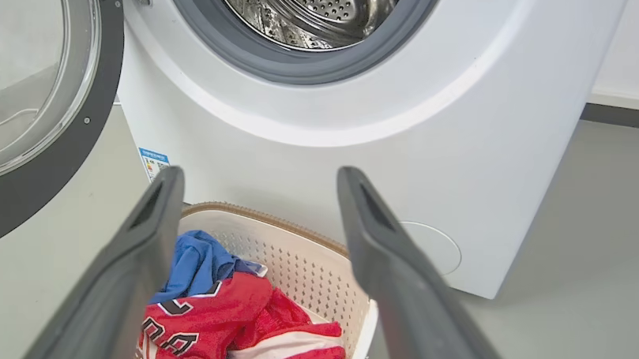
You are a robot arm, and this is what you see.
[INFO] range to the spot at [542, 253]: 70.7cm.
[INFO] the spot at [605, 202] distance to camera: 79.3cm.
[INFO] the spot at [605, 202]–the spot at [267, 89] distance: 66.6cm.
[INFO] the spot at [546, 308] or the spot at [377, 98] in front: The spot at [377, 98].
